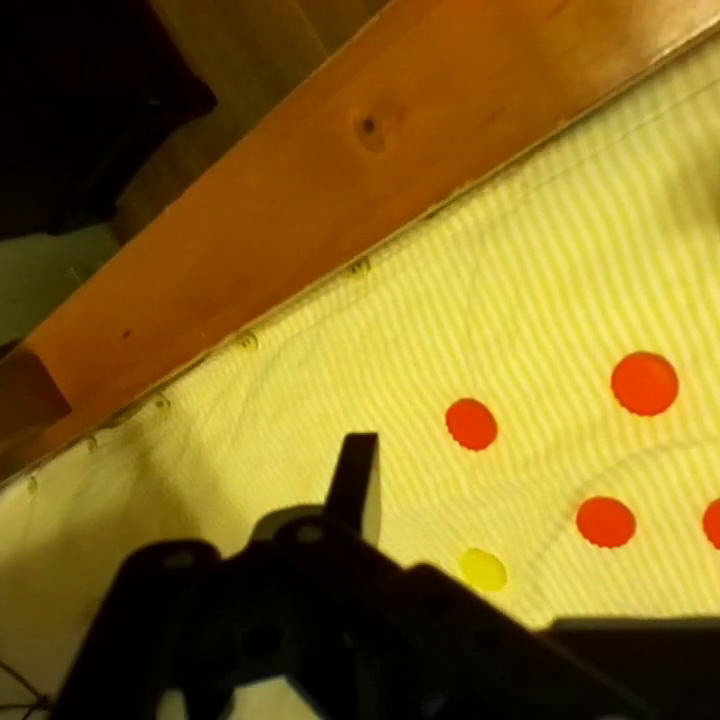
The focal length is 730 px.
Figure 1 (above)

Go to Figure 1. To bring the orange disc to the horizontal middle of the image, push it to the left.
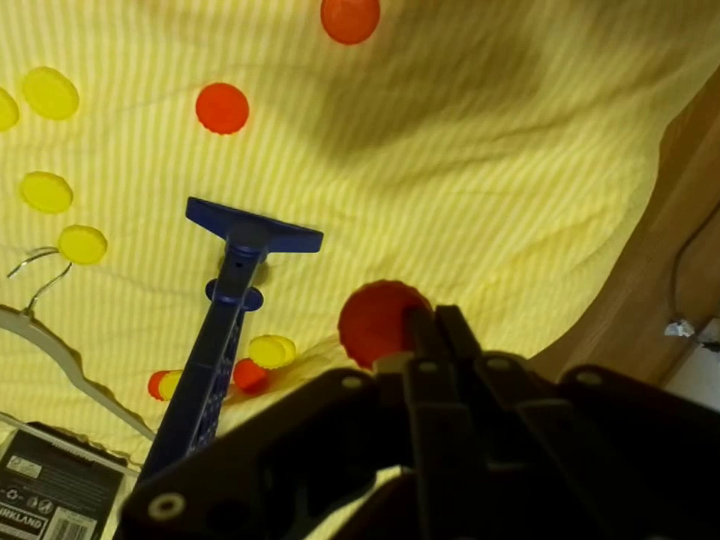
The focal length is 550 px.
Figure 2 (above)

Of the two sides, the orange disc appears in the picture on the left.
